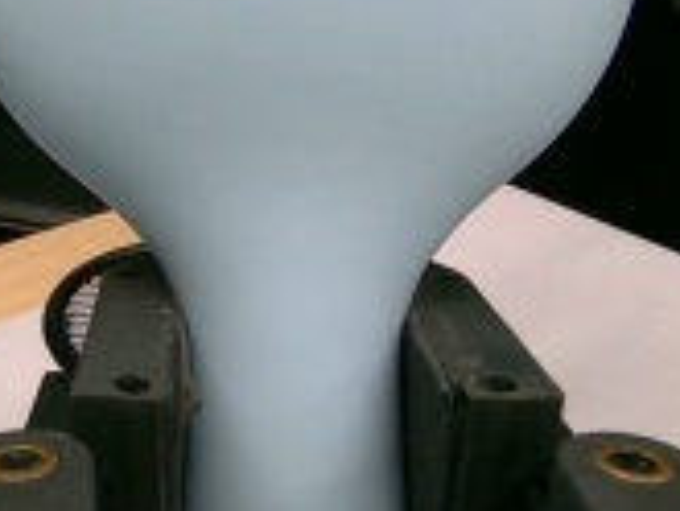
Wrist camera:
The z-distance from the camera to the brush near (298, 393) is 9.2 cm.
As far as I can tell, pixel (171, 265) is 9.7 cm from the camera.
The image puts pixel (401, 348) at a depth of 9.9 cm.
